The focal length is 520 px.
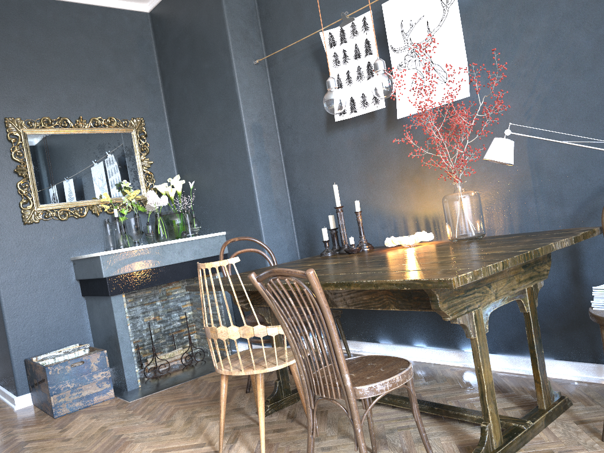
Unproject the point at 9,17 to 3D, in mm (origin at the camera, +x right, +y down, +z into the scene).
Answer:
(-2132, -1579, 3808)

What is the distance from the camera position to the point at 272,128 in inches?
152

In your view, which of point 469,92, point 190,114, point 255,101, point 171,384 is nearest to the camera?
point 469,92

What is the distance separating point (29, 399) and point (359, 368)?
2.85 metres

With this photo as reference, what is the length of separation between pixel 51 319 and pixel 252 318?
68.0 inches

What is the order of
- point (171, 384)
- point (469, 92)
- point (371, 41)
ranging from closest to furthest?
point (469, 92)
point (371, 41)
point (171, 384)

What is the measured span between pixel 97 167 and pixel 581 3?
3393 mm

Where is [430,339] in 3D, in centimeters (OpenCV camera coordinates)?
(77, 62, 311)

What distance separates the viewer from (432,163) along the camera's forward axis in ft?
9.60

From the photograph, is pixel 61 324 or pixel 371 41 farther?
pixel 61 324

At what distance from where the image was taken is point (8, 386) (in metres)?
3.84

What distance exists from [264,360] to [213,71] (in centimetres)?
243

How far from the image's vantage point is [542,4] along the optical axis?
7.74ft

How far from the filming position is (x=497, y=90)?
258cm

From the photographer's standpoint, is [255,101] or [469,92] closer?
[469,92]

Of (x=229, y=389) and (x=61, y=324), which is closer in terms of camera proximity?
(x=229, y=389)

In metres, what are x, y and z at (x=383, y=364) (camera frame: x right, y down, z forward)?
(0.29, 0.46, 1.86)

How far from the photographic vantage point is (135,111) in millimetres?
4363

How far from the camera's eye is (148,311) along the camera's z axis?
4.24 metres

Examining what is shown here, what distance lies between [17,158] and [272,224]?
1875 millimetres

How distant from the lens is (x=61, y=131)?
3941 millimetres

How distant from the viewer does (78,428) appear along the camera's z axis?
9.77ft

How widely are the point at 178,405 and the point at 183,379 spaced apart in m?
0.55
